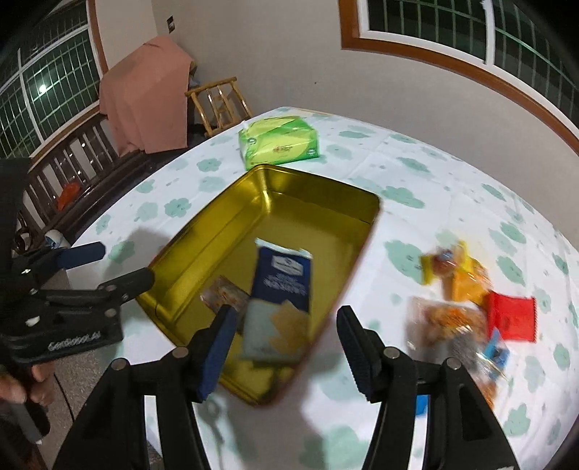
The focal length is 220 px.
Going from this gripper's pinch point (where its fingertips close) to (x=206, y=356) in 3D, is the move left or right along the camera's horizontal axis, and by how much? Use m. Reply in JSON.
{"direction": "left", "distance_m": 0.030}

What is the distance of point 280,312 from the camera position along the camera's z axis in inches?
7.23

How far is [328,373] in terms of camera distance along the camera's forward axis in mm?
170

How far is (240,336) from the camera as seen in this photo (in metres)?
0.198

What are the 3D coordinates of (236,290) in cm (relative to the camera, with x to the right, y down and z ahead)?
(-4.6, 3.8, 20.3)

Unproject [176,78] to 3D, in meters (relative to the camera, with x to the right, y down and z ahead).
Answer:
(-0.946, -1.488, 1.324)

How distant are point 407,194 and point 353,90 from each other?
103.2cm

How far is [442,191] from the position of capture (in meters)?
0.301

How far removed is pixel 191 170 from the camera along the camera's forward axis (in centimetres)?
41.0

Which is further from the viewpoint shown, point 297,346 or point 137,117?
point 137,117

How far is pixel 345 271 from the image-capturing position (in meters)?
0.233

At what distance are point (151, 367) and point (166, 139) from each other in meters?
2.180

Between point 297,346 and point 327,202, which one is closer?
point 297,346

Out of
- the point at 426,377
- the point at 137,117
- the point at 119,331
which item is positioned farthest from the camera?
the point at 137,117

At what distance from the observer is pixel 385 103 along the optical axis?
88.3 centimetres

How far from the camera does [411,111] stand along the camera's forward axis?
817 millimetres

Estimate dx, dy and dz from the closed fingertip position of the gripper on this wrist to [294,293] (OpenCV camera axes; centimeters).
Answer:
(0.7, 0.3, 7.0)

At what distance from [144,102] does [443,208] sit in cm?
211.2

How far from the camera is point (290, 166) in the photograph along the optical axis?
1.218 feet

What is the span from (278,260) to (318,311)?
0.207ft

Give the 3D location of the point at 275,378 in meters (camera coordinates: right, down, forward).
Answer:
(-0.008, 0.112, 0.171)

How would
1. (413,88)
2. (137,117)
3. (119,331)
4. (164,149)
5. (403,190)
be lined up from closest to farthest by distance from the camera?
1. (119,331)
2. (403,190)
3. (413,88)
4. (137,117)
5. (164,149)

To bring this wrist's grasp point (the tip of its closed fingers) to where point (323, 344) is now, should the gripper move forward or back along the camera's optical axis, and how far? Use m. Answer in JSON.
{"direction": "forward", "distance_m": 0.058}

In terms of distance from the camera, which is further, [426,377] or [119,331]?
[119,331]

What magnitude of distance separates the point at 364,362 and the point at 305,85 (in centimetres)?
147.9

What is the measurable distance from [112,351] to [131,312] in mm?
59

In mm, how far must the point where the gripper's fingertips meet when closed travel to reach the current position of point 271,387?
91
